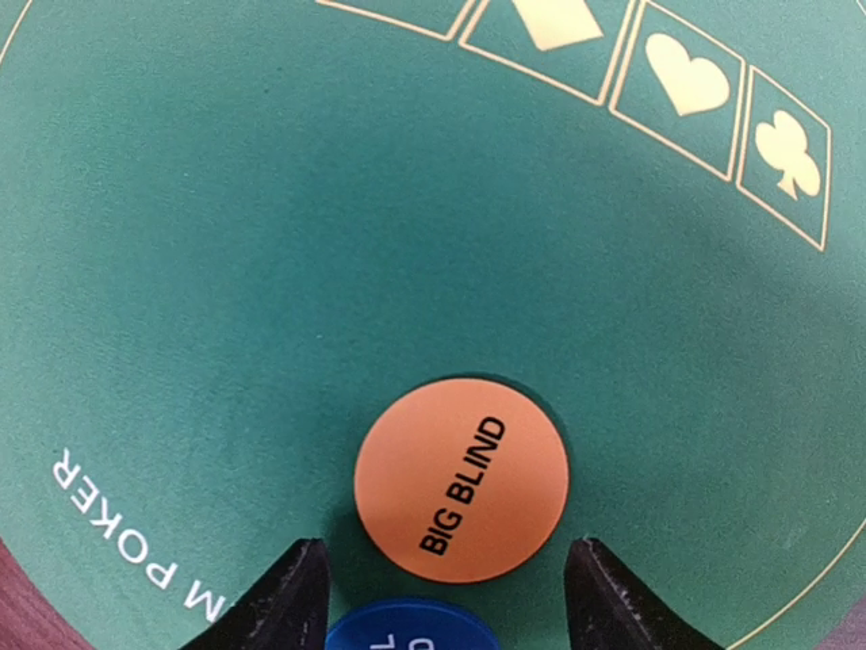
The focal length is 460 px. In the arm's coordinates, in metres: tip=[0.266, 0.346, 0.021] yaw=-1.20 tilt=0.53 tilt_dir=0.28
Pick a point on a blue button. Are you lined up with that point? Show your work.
Blue button: at (405, 624)
Spot straight below the gripper: (445, 560)
Gap right in the image ≈ -0.010 m
Gap up in the image ≈ -0.017 m
Image right, in the arm's axes = (cos(yaw), sin(yaw)) = (cos(-1.20), sin(-1.20)) = (0.362, -0.932)
Image up, in the arm's axes = (-sin(yaw), cos(yaw)) = (0.932, 0.362)
Move = gap right · image right + gap up · image up = -0.010 · (0.362, -0.932) + (-0.017) · (0.932, 0.362) = (-0.019, 0.003) m
Goal = tip + move = (0.266, 0.346) + (-0.019, 0.003) = (0.247, 0.349) m
Length of the move = √((-0.019)² + 0.003²) = 0.019 m
Lined up (within 0.02 m)? 0.019 < 0.02, so yes
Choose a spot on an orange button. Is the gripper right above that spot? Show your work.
Orange button: at (460, 481)
Spot straight below the gripper: (445, 560)
Gap right in the image ≈ 0.004 m
Gap up in the image ≈ 0.019 m
Image right, in the arm's axes = (cos(yaw), sin(yaw)) = (cos(-1.20), sin(-1.20)) = (0.362, -0.932)
Image up, in the arm's axes = (-sin(yaw), cos(yaw)) = (0.932, 0.362)
Move = gap right · image right + gap up · image up = 0.004 · (0.362, -0.932) + 0.019 · (0.932, 0.362) = (0.019, 0.003) m
Goal = tip + move = (0.266, 0.346) + (0.019, 0.003) = (0.285, 0.349) m
Length of the move = √(0.019² + 0.003²) = 0.019 m
Lined up (within 0.02 m)? 0.019 < 0.02, so yes
